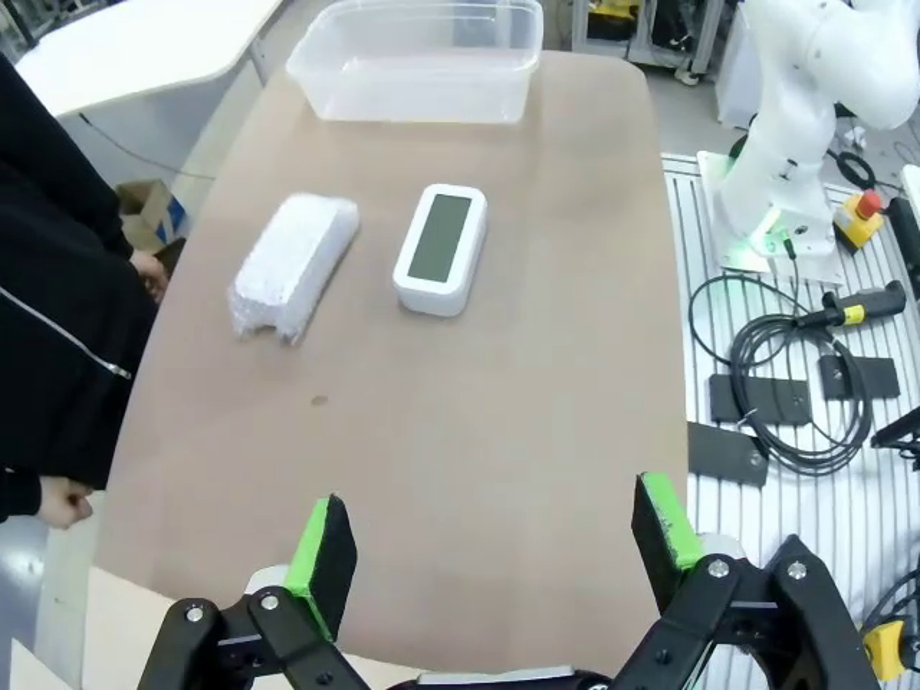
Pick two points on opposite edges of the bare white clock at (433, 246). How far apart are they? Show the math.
Physical span ≈ 7.4 cm
Endpoints: (406, 239), (477, 257)
Span in the image = √((477 - 406)² + (257 - 239)²) = 73 px
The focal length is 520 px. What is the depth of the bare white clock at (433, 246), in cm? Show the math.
Distance from the camera = focal length · physical span / span in the image = 520 · 7.4 / 73 = 52.7 cm
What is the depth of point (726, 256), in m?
0.690
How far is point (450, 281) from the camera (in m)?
0.492
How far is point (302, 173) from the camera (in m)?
0.635
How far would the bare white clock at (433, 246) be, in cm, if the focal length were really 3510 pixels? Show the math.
Distance from the camera = focal length · physical span / span in the image = 3510 · 7.4 / 73 = 355.8 cm
